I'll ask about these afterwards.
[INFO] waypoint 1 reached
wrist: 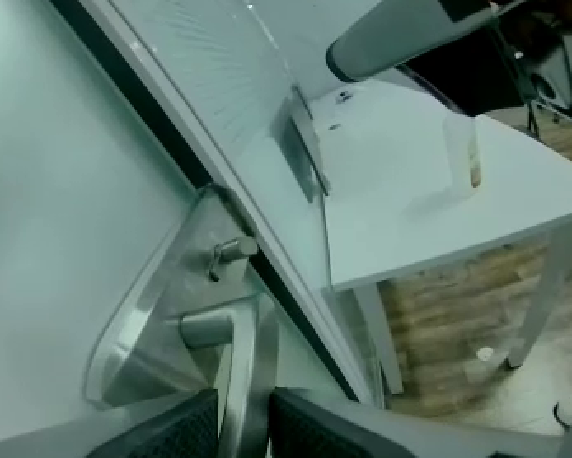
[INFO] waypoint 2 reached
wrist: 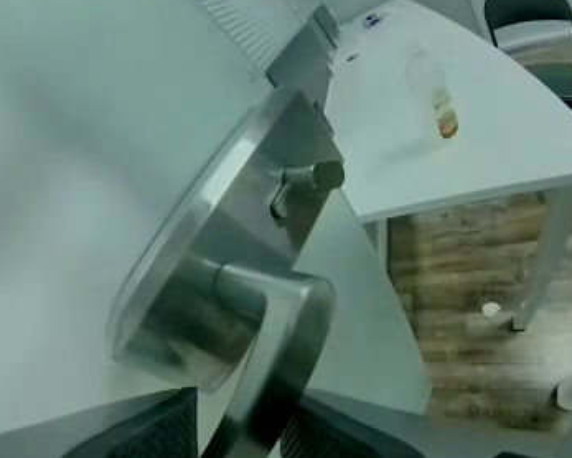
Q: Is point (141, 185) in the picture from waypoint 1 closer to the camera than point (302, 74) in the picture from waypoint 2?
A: yes
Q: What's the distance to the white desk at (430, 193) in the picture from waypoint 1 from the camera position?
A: 58.1 cm
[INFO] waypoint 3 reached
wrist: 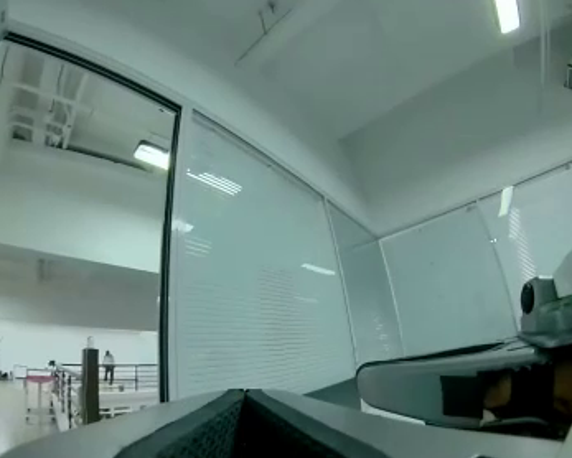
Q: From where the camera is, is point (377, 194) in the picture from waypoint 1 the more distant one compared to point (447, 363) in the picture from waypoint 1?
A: no
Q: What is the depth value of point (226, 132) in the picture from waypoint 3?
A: 132.7 cm
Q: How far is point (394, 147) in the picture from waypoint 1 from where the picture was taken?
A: 84.8 cm
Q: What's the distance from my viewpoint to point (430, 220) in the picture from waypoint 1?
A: 51.4 cm
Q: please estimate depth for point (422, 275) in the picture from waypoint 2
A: 113.2 cm
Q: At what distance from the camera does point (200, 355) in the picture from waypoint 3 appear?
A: 71.6 cm
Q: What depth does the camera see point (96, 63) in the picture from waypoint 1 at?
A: 15.5 cm
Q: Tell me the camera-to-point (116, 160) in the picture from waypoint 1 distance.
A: 15.1 cm
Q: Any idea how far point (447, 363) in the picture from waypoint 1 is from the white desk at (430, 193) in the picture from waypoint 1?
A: 78.2 cm
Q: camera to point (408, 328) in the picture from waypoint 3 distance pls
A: 239.6 cm
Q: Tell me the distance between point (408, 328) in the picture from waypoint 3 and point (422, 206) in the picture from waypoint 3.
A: 129.1 cm
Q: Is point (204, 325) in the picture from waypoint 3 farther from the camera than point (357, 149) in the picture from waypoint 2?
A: yes
